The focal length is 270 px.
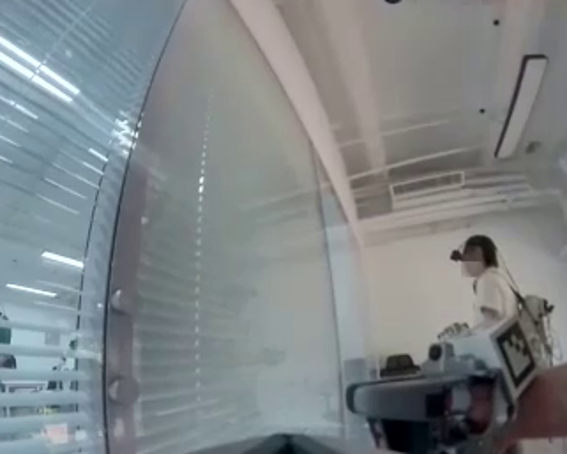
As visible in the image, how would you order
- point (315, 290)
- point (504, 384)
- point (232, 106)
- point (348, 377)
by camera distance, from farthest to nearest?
point (348, 377) > point (315, 290) > point (232, 106) > point (504, 384)

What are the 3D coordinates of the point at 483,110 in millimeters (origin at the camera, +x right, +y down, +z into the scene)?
(2015, -1317, 2462)

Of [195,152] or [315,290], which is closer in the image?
[195,152]

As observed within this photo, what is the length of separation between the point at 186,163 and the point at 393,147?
3.032m

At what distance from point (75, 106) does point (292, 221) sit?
0.695m

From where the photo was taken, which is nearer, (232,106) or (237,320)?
(237,320)

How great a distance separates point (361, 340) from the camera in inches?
67.30

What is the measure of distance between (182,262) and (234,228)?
0.595 ft

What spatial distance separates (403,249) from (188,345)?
3.445m

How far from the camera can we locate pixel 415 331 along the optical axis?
2.782 meters

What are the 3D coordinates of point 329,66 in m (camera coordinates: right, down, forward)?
(0.388, -1.395, 2.267)

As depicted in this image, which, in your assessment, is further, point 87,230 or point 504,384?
point 87,230

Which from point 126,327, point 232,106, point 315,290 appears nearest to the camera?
point 126,327

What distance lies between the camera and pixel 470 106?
2.466m

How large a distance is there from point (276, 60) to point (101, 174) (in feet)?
4.150

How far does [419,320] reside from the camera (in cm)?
282.7

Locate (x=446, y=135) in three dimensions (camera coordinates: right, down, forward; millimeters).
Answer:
(1765, -1093, 2804)

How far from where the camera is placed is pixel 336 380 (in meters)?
0.978

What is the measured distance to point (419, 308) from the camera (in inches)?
114.08

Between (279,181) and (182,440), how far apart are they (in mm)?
773

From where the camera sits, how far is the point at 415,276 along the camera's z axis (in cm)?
311.1

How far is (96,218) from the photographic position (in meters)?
0.271

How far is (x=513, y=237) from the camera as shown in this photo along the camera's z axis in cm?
284.0
